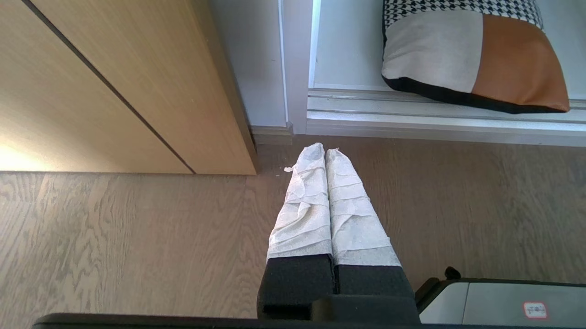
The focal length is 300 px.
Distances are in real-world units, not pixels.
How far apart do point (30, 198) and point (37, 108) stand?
0.40 meters

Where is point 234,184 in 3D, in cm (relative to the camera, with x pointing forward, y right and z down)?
(73.7, -15.0, 3.6)

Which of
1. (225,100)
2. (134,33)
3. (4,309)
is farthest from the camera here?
(4,309)

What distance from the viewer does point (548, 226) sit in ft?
2.33

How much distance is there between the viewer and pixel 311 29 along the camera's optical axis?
454mm

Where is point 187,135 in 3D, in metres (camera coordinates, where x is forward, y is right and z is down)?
(0.527, -0.192, -0.061)

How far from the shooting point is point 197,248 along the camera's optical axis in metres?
0.69

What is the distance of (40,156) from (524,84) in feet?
3.47

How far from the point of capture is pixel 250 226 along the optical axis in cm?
70.4

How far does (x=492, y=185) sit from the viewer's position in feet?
2.45

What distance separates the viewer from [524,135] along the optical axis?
756 millimetres

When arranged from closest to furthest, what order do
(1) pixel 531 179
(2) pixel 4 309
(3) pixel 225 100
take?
(3) pixel 225 100 < (2) pixel 4 309 < (1) pixel 531 179

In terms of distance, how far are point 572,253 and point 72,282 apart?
1.15 metres

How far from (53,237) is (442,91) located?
3.147 feet

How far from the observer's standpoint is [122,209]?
0.71 metres

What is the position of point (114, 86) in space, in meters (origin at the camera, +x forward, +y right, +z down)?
(0.396, -0.242, -0.112)

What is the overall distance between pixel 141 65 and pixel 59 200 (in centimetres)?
56.5

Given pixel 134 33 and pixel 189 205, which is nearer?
pixel 134 33

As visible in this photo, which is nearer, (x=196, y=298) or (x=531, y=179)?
(x=196, y=298)

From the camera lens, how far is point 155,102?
42.9cm

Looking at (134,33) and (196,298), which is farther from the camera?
(196,298)

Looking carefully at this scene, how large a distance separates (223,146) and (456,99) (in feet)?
1.75

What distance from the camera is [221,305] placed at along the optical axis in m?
0.65
